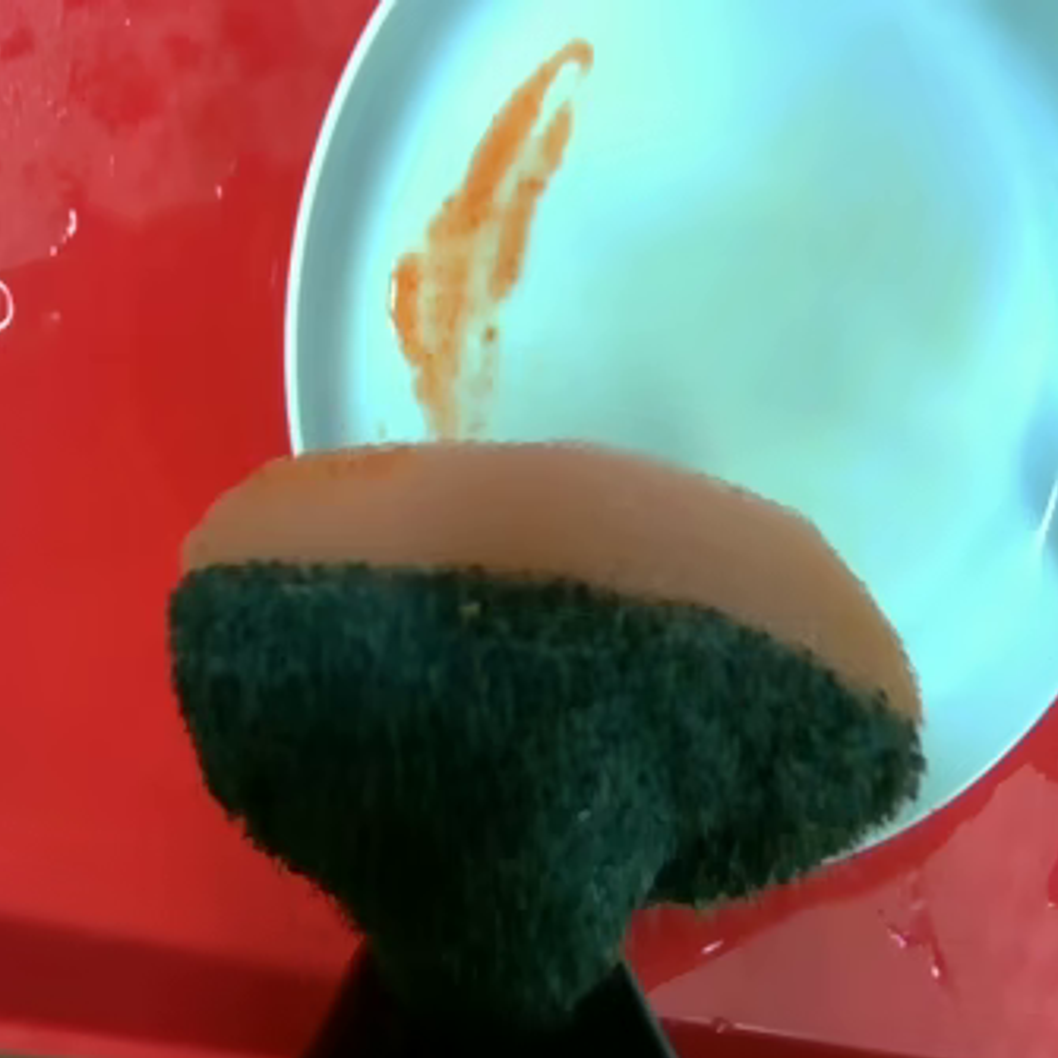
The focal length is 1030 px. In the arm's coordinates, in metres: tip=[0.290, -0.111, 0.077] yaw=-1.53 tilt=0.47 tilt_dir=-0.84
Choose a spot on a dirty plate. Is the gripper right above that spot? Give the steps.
Dirty plate: pixel (769, 241)
Where the gripper would land: (299, 688)
Gap right in the image ~ 0.088 m
Gap up in the image ~ 0.079 m
Image right, in the arm's axes = (cos(yaw), sin(yaw)) = (cos(-1.53), sin(-1.53)) = (0.041, -0.999)
Image up, in the arm's axes = (-sin(yaw), cos(yaw)) = (0.999, 0.041)
Move = gap right * image right + gap up * image up = 0.088 * (0.041, -0.999) + 0.079 * (0.999, 0.041) = (0.083, -0.085) m
New position = tip + move = (0.290, -0.111) + (0.083, -0.085) = (0.373, -0.196) m
Length of the move = sqrt(0.083**2 + (-0.085)**2) = 0.119 m
Lined up (within 0.02 m)? 0.119 >= 0.02, so no
